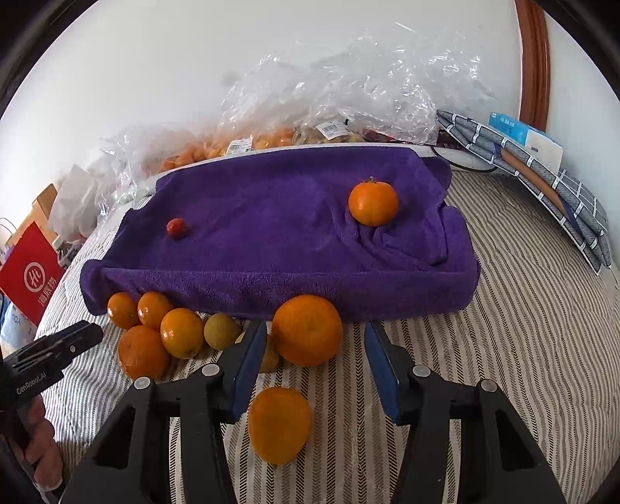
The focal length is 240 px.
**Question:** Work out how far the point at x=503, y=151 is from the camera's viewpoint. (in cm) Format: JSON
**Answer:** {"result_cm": 20.9}

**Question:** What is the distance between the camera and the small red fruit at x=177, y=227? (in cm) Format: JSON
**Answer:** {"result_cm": 22.3}

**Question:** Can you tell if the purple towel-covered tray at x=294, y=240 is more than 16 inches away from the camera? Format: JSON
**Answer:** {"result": false}

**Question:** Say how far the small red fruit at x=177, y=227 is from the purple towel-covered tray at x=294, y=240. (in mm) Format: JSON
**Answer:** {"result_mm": 132}

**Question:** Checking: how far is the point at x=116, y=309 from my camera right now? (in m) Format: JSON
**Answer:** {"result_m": 0.149}

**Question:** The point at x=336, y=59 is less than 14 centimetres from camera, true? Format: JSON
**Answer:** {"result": false}

